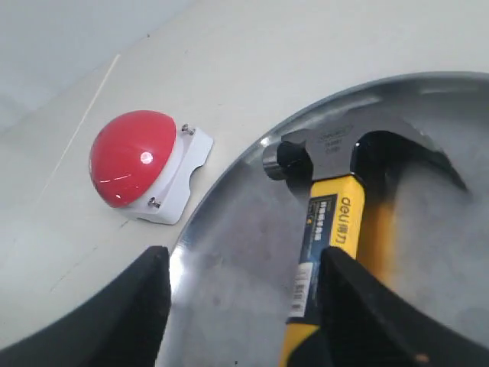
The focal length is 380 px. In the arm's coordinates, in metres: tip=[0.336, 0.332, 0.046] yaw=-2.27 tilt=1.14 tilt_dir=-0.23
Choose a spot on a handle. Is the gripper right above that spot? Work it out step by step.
Handle: pixel (331, 222)
Going straight down, the gripper lands at: (363, 316)
Gap right in the image ≈ 0.007 m (as if seen from straight overhead; perspective puts the point's pixel left of the landing spot)
Gap up in the image ≈ 0.032 m
Image right, in the arm's axes = (cos(yaw), sin(yaw)) = (cos(-2.27), sin(-2.27)) = (-0.644, -0.765)
Image up, in the arm's axes = (-sin(yaw), cos(yaw)) = (0.765, -0.644)
Move = gap right · image right + gap up · image up = 0.007 · (-0.644, -0.765) + 0.032 · (0.765, -0.644) = (0.020, -0.026) m
Target = tip + move = (0.336, 0.332) + (0.020, -0.026) = (0.356, 0.306) m
Length of the move = √(0.020² + (-0.026)²) = 0.033 m
Lined up (within 0.02 m)? 0.033 ≥ 0.02, so no
